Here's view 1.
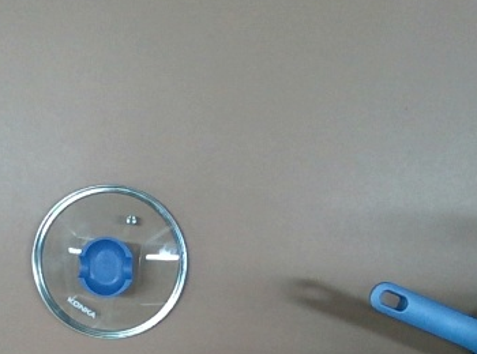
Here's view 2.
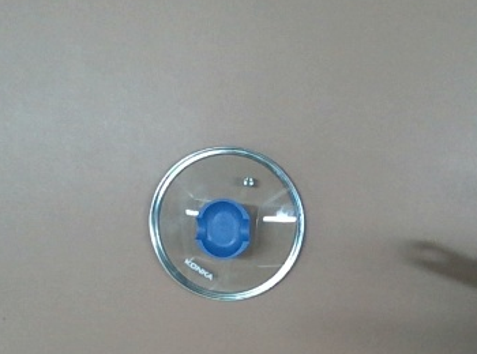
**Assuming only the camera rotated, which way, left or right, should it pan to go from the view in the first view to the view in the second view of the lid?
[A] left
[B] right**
[A]

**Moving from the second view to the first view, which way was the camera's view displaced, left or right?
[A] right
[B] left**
[A]

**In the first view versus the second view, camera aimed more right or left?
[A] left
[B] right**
[B]

